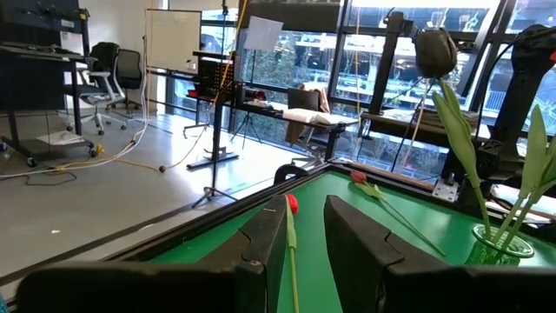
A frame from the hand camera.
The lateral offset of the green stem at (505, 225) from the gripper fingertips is 8.4 inches right.
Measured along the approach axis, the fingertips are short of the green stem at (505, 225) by 5.6 inches.
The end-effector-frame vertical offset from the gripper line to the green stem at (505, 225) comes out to 4.0 inches down.
